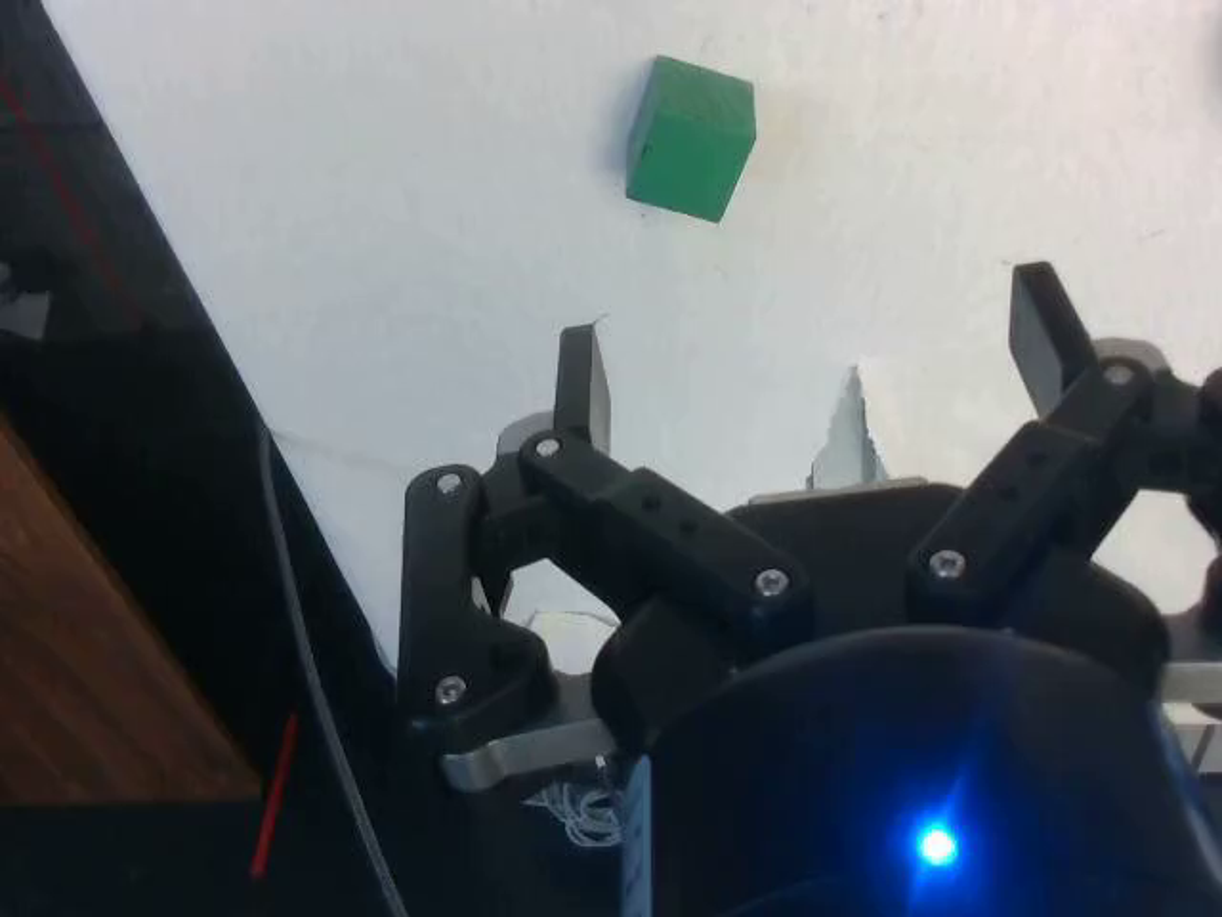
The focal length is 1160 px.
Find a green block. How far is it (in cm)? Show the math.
Pixel: (692, 136)
Endpoints: (670, 208), (712, 71)
Size in pixels = sqrt((712 - 670)^2 + (208 - 71)^2) = 143 px
Physical size: about 6.6 cm
Depth = focal length * physical size / size in pixels = 1160 * 6.6 / 143 = 53.5 cm
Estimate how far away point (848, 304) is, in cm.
65.7
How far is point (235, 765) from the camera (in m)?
1.136
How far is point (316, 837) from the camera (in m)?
1.157
